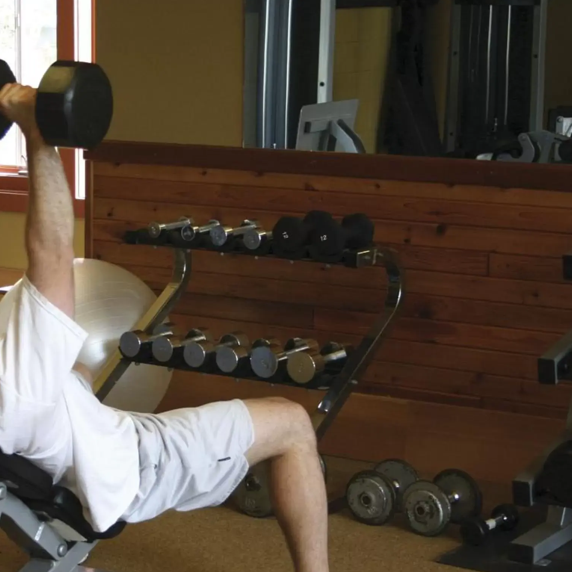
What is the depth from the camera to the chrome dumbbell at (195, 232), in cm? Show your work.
Edge pixels: (173, 231), (222, 231)
Real size across the line of sight ≈ 14.1 cm
Size in pixels = 222 - 173 = 49 px
Focal length ≈ 1300 px
Depth = focal length * real size / size in pixels = 1300 * 14.1 / 49 = 374.1 cm
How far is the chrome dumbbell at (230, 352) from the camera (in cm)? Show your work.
Edge pixels: (232, 333), (231, 373)
Real size across the line of sight ≈ 11.2 cm
Size in pixels = sqrt((232 - 231)^2 + (373 - 333)^2) = 40 px
Depth = focal length * real size / size in pixels = 1300 * 11.2 / 40 = 364.0 cm
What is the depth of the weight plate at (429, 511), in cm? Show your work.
Edge pixels: (426, 480), (426, 536)
Real size across the line of sight ≈ 14.7 cm
Size in pixels = 536 - 480 = 56 px
Depth = focal length * real size / size in pixels = 1300 * 14.7 / 56 = 341.2 cm
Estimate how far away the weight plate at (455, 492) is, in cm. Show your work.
Edge pixels: (448, 468), (472, 518)
Real size across the line of sight ≈ 14.6 cm
Size in pixels = sqrt((472 - 448)^2 + (518 - 468)^2) = 55 px
Depth = focal length * real size / size in pixels = 1300 * 14.6 / 55 = 345.1 cm
